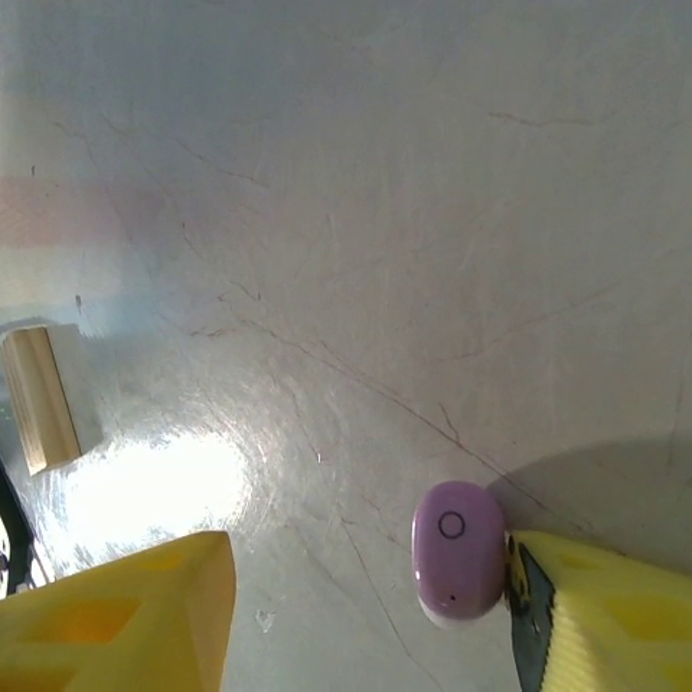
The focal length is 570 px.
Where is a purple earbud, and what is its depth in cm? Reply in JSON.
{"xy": [457, 551], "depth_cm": 8.7}
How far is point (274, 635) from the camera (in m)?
0.155
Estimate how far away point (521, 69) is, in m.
0.082
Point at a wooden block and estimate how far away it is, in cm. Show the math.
Position in the image: (42, 397)
Edges: (21, 329), (56, 468)
Size in pixels = sqrt((56 - 21)^2 + (468 - 329)^2) = 143 px
Physical size: about 6.1 cm
Depth = focal length * physical size / size in pixels = 570 * 6.1 / 143 = 24.3 cm
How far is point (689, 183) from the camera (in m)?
0.069
